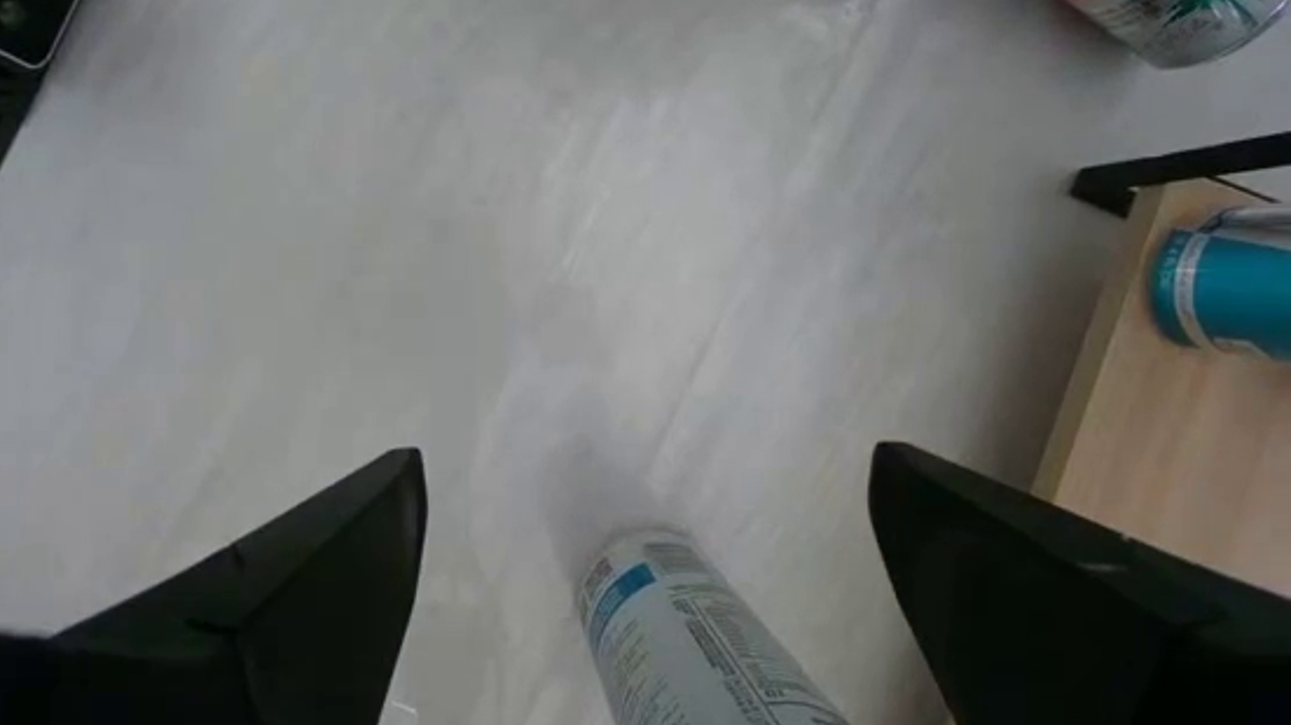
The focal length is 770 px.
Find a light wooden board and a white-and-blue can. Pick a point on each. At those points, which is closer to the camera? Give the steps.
Light wooden board: pixel (1182, 459), depth ≈ 28.6 cm
White-and-blue can: pixel (1240, 270), depth ≈ 24.3 cm
Depths: 24.3 < 28.6
Closer: white-and-blue can
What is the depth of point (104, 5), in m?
0.254
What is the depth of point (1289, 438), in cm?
29.2
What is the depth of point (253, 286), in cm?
27.3
